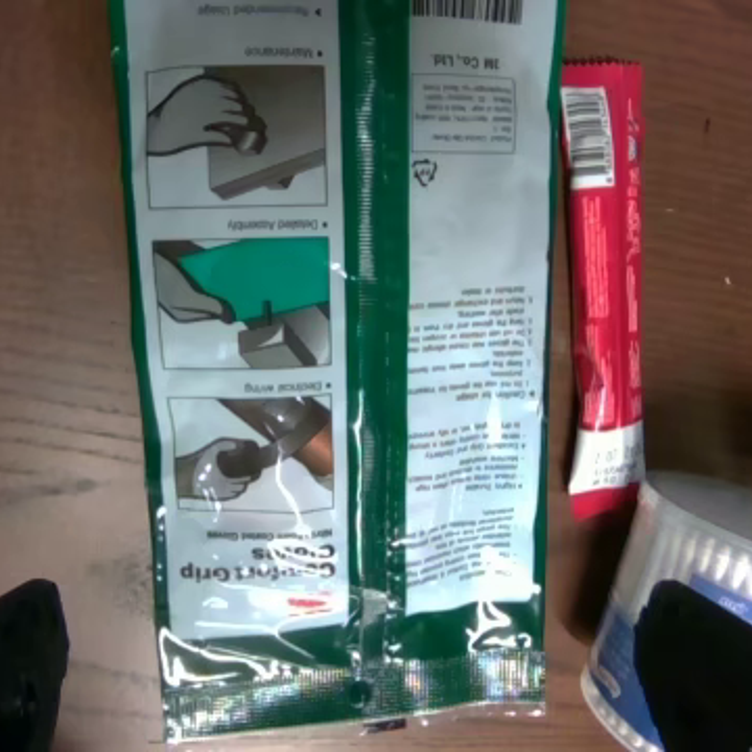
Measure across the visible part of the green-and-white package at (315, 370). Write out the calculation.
Physical size: about 13.2 cm
Opposite edges: (138, 370), (546, 370)
Apparent size = 546 - 138 = 408 px
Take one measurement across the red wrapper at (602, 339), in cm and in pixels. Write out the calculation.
Physical size: about 15.5 cm
Opposite edges: (602, 63), (602, 512)
Apparent size = 512 - 63 = 449 px
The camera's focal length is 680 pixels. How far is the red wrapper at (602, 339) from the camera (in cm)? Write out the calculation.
Depth = focal length * physical size / apparent size = 680 * 15.5 / 449 = 23.5 cm
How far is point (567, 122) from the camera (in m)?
0.218
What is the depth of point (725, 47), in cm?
23.2
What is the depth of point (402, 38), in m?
0.193
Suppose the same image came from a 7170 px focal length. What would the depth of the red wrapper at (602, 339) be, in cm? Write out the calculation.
Depth = focal length * physical size / apparent size = 7170 * 15.5 / 449 = 247.5 cm
